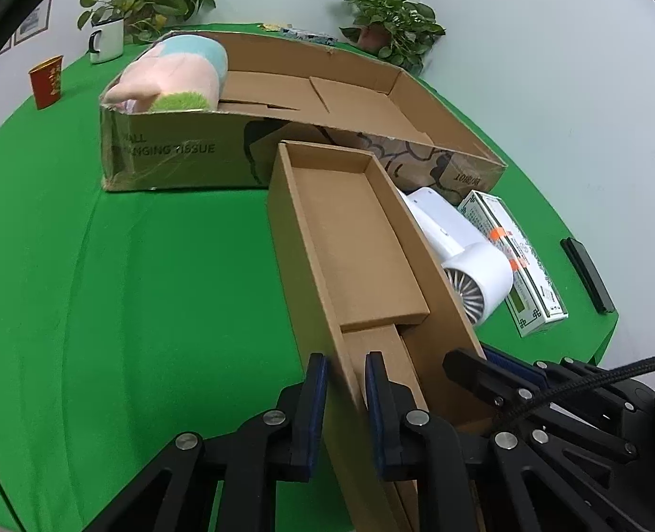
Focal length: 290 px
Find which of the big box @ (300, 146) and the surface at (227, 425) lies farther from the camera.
The big box @ (300, 146) is the farther one.
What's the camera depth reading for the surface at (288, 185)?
About 7.4 inches from the camera.
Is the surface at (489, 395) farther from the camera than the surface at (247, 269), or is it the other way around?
That would be the surface at (247, 269).
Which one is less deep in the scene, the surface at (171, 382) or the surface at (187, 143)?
I'd say the surface at (171, 382).
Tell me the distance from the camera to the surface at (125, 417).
It's about 4.8 inches away.
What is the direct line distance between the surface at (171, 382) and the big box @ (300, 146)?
The distance is about 7.5 inches.
